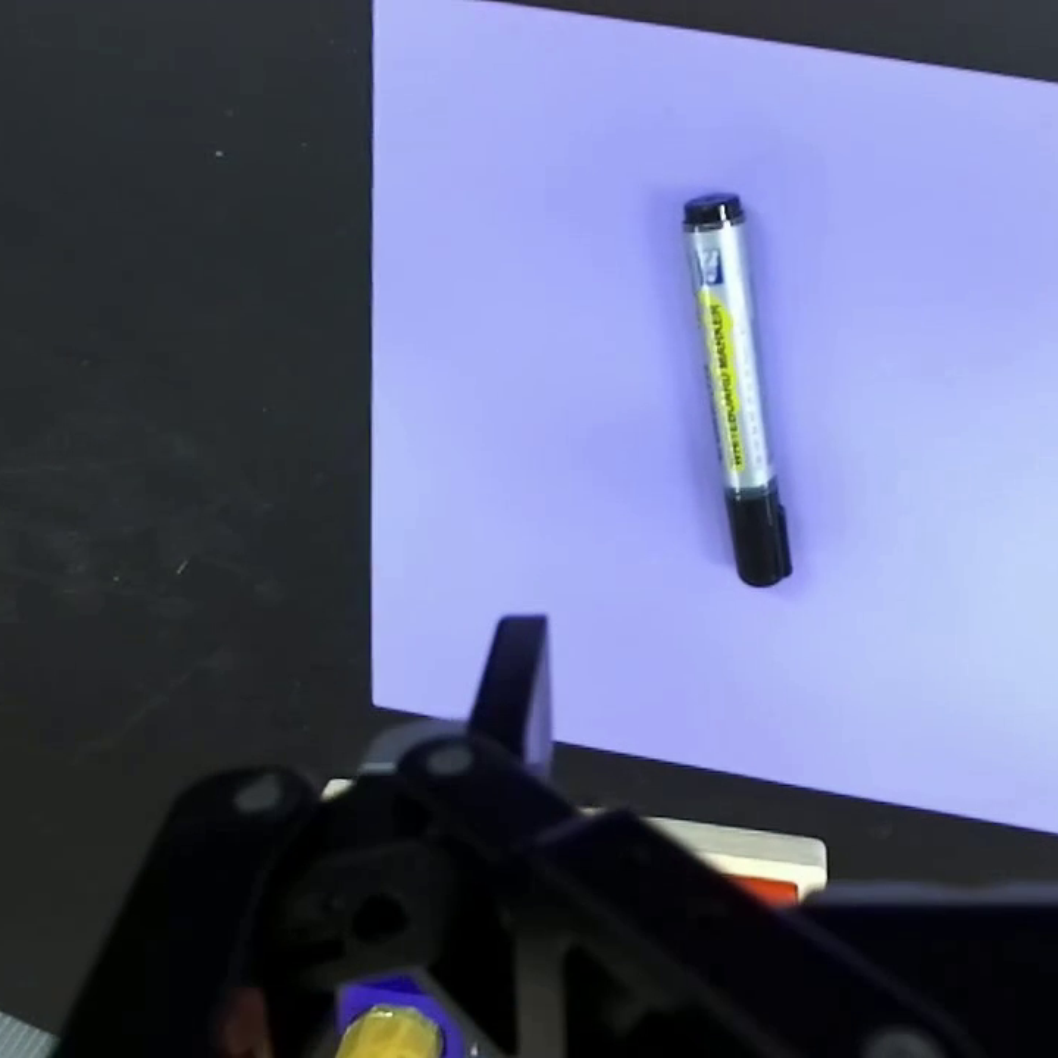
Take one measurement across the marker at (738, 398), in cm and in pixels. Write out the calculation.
Physical span ≈ 12.9 cm
Edges: (709, 196), (766, 587)
Apparent span = √((766 − 709)² + (587 − 196)²) = 395 px
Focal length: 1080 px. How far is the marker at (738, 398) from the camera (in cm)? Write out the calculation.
Depth = focal length × physical span ÷ apparent span = 1080 × 12.9 ÷ 395 = 35.3 cm
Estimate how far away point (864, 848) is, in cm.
43.6
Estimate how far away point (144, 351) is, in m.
0.374
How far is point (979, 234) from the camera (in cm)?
31.8
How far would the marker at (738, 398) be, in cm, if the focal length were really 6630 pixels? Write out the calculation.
Depth = focal length × physical span ÷ apparent span = 6630 × 12.9 ÷ 395 = 216.5 cm
